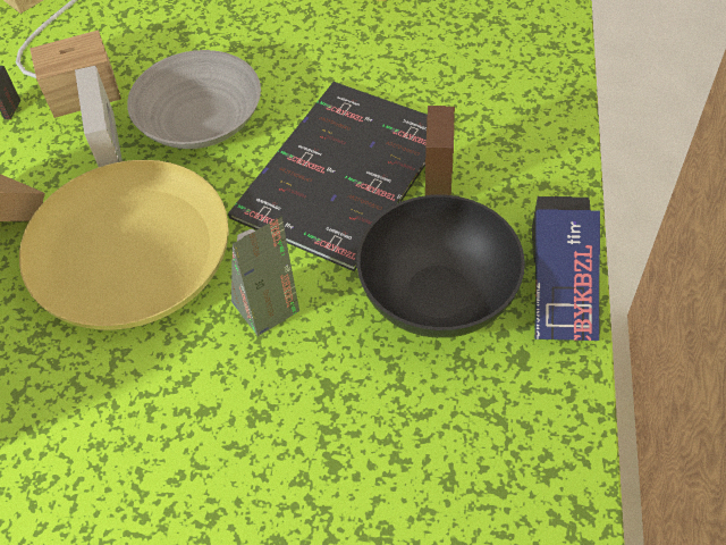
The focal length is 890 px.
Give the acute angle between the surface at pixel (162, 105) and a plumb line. 56 deg
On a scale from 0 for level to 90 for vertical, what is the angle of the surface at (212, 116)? 0 deg
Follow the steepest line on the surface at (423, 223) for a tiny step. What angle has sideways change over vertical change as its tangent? 31 deg
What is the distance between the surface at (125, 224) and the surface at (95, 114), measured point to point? 118 mm
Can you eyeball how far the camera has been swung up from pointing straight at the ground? 35 deg
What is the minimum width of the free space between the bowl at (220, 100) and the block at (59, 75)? 31 mm
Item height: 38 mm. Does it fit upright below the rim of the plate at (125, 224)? No
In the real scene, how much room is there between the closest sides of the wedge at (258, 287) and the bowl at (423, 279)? 58 mm
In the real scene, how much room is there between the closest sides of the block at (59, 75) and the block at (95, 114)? 16 mm
